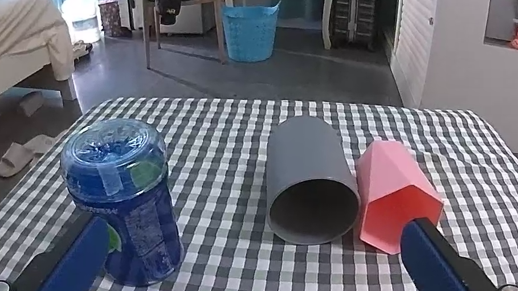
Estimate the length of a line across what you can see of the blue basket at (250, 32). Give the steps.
True span ≈ 30.5 cm
Edges: (224, 33), (275, 32)
Apparent span = √((275 - 224)² + (33 - 32)²) = 51 px
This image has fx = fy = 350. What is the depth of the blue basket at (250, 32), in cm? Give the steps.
Depth = focal length × true span / apparent span = 350 × 30.5 / 51 = 209.3 cm
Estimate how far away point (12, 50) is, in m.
1.22
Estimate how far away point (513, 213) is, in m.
0.27
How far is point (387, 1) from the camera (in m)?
2.19
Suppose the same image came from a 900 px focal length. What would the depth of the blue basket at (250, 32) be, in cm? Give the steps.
Depth = focal length × true span / apparent span = 900 × 30.5 / 51 = 538.2 cm
